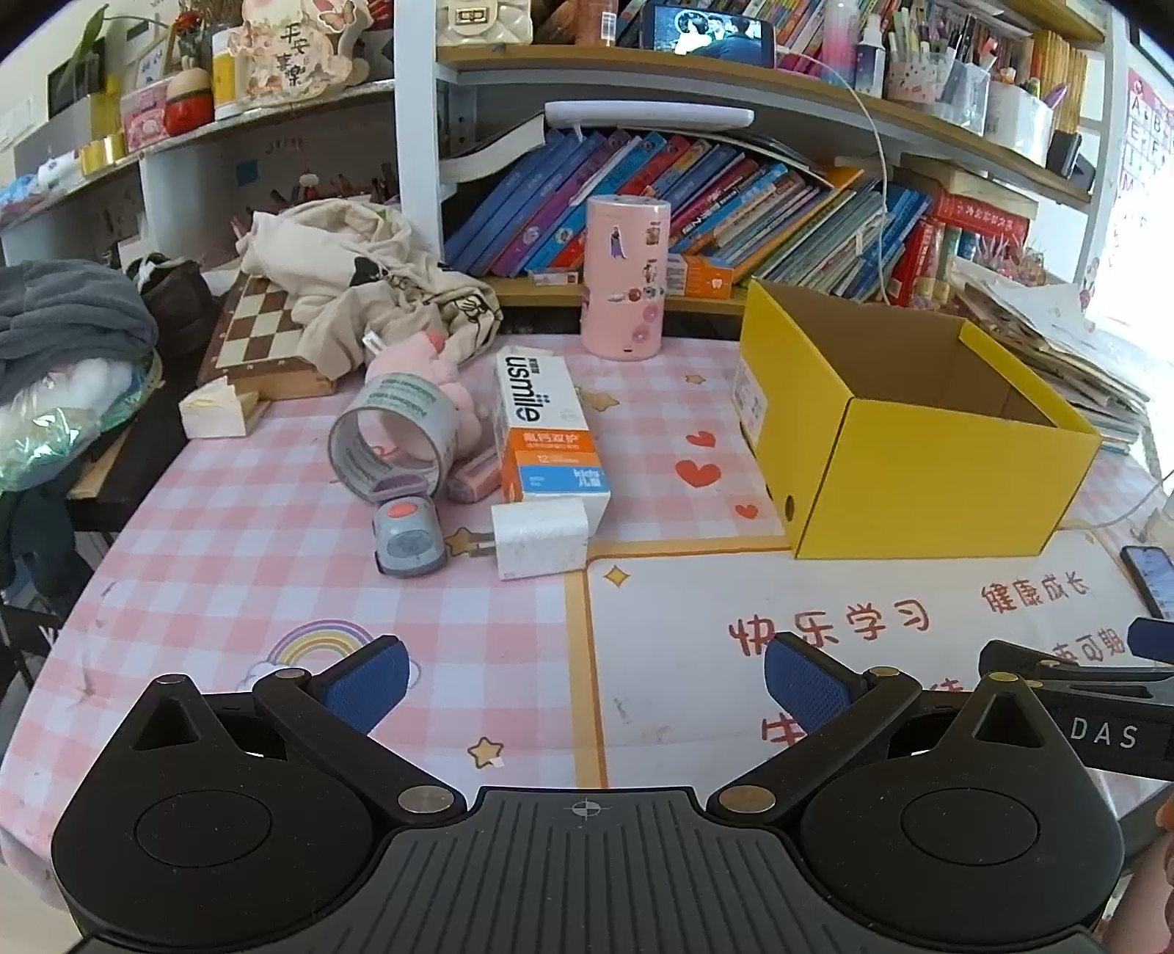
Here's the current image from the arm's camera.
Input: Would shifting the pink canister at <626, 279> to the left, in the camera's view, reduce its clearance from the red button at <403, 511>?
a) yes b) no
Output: a
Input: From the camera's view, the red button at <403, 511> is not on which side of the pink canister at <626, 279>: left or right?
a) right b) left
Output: a
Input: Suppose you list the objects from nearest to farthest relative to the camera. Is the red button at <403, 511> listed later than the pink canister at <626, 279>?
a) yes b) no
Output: b
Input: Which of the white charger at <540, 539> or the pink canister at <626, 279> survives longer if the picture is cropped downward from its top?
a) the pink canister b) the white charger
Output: b
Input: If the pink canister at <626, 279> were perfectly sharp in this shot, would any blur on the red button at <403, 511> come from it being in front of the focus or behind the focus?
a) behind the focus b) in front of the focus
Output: b
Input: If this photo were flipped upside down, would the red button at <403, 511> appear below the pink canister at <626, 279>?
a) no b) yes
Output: a
